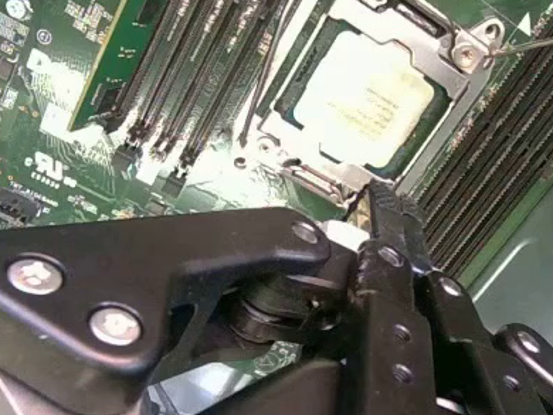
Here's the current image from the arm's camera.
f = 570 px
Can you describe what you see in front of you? I see a green circuit board with a processor held in a metal frame and rows of long, dark slots on both sides of it. My black gripper, with silver screws on it, reaches in from the bottom of the view. Bright light is glaring off parts of the board.
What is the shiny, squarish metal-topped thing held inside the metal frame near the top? It is a computer processor sitting in its socket.
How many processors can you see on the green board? Just one.
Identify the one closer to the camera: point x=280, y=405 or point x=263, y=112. point x=280, y=405
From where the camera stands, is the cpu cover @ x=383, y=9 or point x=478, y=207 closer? the cpu cover @ x=383, y=9
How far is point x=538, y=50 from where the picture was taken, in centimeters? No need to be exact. roughly 21 centimetres
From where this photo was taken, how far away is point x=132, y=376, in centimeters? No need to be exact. roughly 7 centimetres
